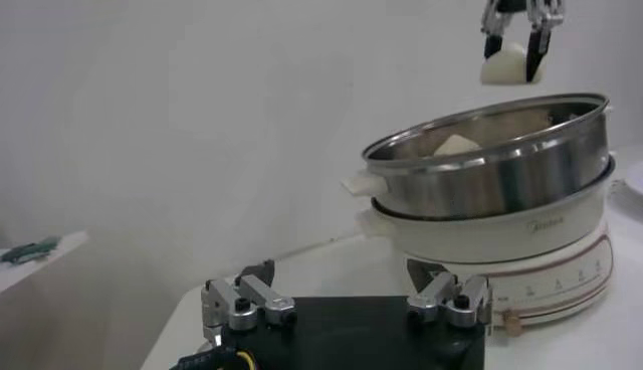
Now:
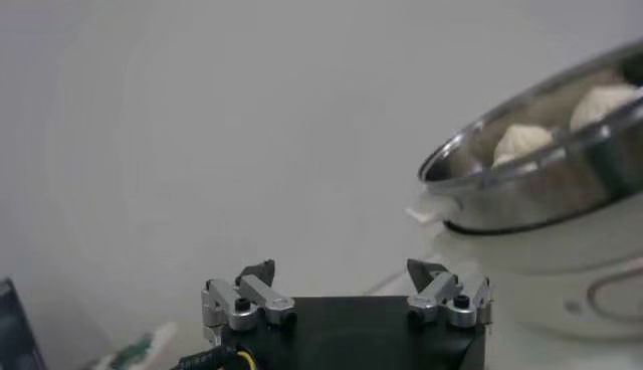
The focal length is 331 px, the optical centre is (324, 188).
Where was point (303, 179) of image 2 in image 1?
[257, 130]
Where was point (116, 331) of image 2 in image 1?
[15, 231]
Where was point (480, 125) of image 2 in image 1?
[430, 126]
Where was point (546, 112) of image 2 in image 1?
[485, 131]
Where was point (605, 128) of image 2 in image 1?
[518, 148]
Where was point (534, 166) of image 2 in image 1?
[458, 166]
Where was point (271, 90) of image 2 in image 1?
[248, 33]
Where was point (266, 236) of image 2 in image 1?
[205, 176]
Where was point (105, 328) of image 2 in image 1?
[3, 225]
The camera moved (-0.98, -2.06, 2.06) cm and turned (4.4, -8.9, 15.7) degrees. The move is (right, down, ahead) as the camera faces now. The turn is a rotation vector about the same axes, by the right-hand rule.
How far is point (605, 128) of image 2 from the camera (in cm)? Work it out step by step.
In image 1: (518, 148)
Lens distortion: small
Corrected for the turn = (518, 148) rotated by (-4.4, 8.9, -15.7) degrees = (573, 107)
Disparity in x = 573 - 605 = -32 px
Pixels from centre = 573 - 324 = 249 px
Depth = (focal length · move right - pixels from centre · move ahead) / disparity = (331 · (-0.98) - 249 · 2.06) / (-32) = (-324.38 - 512.94) / (-32) = -837.32 / (-32) = 26.2 cm
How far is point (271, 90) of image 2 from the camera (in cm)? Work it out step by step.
In image 1: (248, 33)
Lens distortion: small
Corrected for the turn = (248, 33) rotated by (-4.4, 8.9, -15.7) degrees = (268, 85)
Disparity in y = 85 - 90 = -5 px, too small to triangulate
Depth by eye ≈ 67.2 cm
